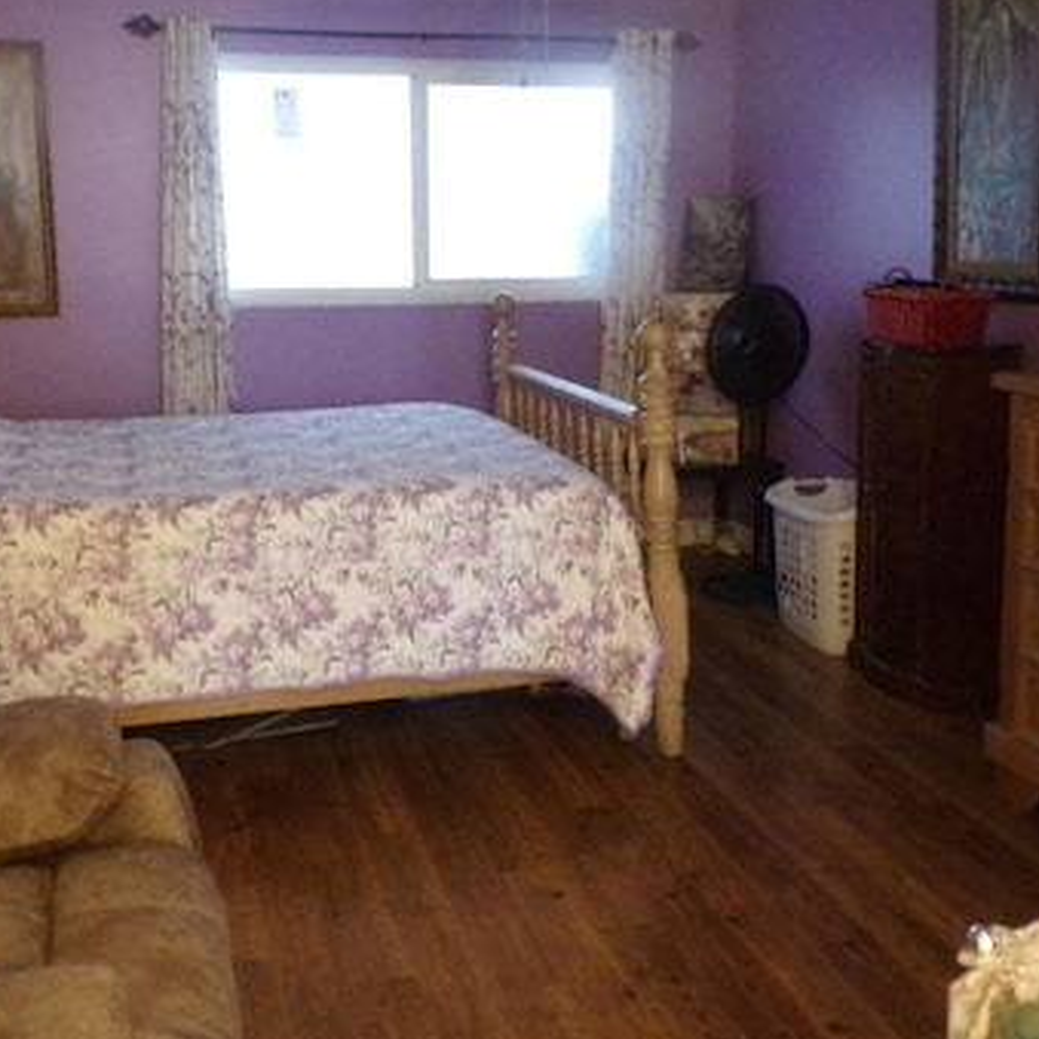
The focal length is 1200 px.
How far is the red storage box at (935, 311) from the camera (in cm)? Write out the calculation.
Edge pixels: (861, 299), (989, 321)
Actual span ≈ 35.1 cm
Span in the image = √((989 − 861)² + (321 − 299)²) = 130 px
Depth = focal length × actual span ÷ span in the image = 1200 × 35.1 ÷ 130 = 324.0 cm
